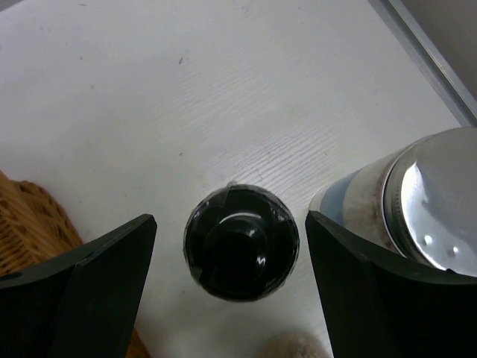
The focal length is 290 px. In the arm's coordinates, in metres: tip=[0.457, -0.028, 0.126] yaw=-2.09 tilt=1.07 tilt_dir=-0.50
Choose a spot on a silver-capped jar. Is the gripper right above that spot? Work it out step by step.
Silver-capped jar: pixel (410, 203)
Spot straight below the gripper: (230, 219)
Offset right in the picture ≈ 0.067 m
Offset up in the picture ≈ 0.001 m
Picture right, in the arm's axes = (cos(yaw), sin(yaw)) = (cos(-2.09), sin(-2.09)) = (-0.496, -0.868)
Picture up, in the arm's axes = (-sin(yaw), cos(yaw)) = (0.868, -0.496)
Move = offset right × picture right + offset up × picture up = 0.067 × (-0.496, -0.868) + 0.001 × (0.868, -0.496) = (-0.032, -0.059) m
Goal = tip + move = (0.457, -0.028) + (-0.032, -0.059) = (0.425, -0.087) m
Length of the move = √((-0.032)² + (-0.059)²) = 0.067 m
Lined up (within 0.02 m)? 0.067 ≥ 0.02, so no
